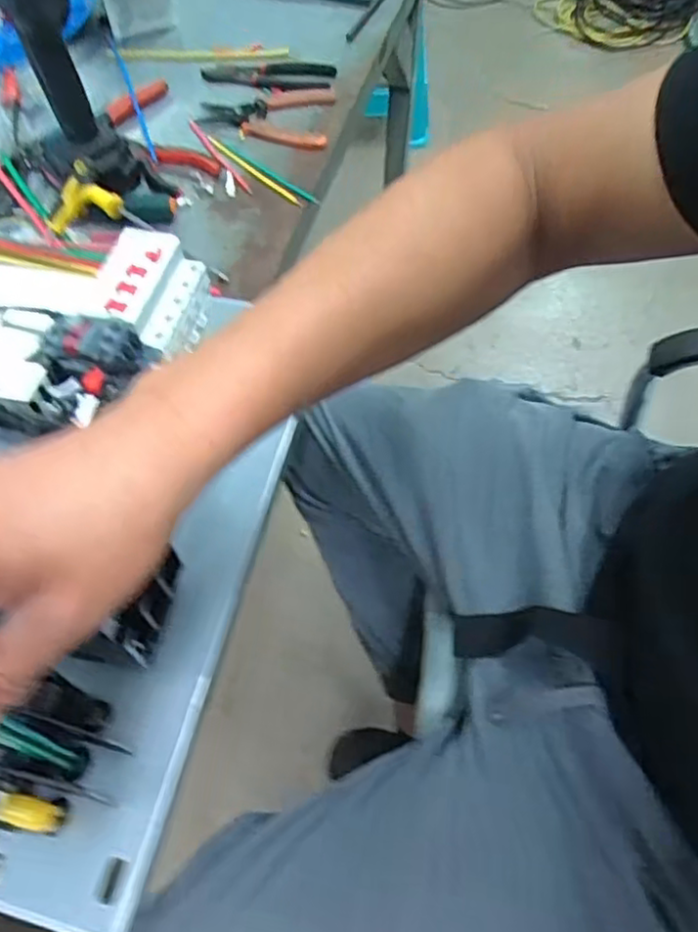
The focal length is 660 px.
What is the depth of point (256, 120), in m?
0.715
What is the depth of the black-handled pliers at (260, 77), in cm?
76.6
